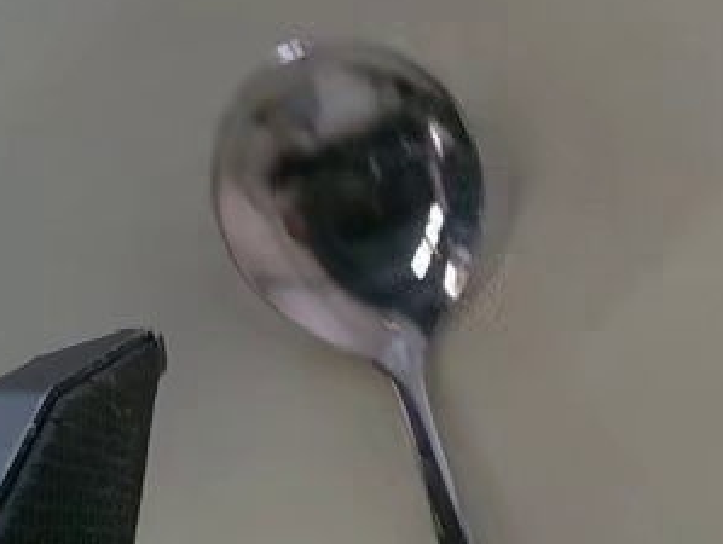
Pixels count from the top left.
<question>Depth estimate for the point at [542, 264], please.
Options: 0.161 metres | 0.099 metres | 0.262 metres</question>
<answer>0.161 metres</answer>
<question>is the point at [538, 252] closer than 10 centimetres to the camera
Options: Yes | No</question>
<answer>No</answer>
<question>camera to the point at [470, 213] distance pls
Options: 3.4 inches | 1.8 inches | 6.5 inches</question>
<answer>6.5 inches</answer>
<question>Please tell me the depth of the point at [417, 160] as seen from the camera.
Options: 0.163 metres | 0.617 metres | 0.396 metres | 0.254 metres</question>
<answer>0.163 metres</answer>
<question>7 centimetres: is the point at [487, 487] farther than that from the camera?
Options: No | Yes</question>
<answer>Yes</answer>
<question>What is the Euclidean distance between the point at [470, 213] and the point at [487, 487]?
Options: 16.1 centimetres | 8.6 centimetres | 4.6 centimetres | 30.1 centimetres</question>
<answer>4.6 centimetres</answer>
